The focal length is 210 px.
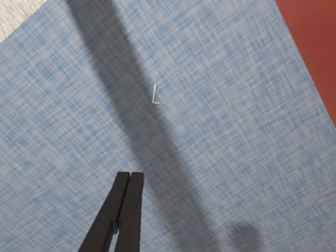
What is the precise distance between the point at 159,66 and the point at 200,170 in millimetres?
224

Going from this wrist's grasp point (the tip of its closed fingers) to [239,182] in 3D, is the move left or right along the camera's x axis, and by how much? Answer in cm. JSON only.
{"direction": "right", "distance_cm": 17.8}

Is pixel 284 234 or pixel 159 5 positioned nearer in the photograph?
pixel 159 5

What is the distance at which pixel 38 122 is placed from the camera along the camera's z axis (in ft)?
1.286

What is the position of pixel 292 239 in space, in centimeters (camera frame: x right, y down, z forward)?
(30.4, 27.7, 51.1)

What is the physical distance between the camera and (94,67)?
0.364m

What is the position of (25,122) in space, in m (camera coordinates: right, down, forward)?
(-0.264, -0.007, 0.391)

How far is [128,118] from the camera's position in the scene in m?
0.396

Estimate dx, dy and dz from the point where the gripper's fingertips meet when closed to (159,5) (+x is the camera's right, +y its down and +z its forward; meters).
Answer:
(0.012, -0.229, 0.192)

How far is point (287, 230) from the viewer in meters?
0.500

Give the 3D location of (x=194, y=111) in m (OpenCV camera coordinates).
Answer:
(0.050, -0.027, 0.397)

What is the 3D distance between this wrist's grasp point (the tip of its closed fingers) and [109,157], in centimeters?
29.1

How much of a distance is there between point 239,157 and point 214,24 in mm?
257

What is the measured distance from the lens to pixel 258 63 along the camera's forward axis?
37.2 cm

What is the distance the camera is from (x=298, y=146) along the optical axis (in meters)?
0.429

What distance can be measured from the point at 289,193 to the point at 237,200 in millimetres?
116

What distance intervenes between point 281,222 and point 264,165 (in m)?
0.165

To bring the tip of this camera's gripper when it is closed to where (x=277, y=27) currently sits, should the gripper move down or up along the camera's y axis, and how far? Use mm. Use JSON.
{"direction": "up", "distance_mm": 202}

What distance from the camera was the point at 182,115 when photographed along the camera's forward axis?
0.398m

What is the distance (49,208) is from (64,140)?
0.167 metres

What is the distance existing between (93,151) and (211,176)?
0.247 metres

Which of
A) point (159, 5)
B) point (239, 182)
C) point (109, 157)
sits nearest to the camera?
point (159, 5)

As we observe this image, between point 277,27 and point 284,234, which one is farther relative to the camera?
point 284,234

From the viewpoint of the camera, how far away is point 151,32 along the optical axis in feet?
1.146

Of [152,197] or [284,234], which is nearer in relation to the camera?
[152,197]

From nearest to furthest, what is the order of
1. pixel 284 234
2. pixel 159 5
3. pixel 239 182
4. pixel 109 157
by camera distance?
pixel 159 5 → pixel 109 157 → pixel 239 182 → pixel 284 234

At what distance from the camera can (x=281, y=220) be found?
1.606 ft
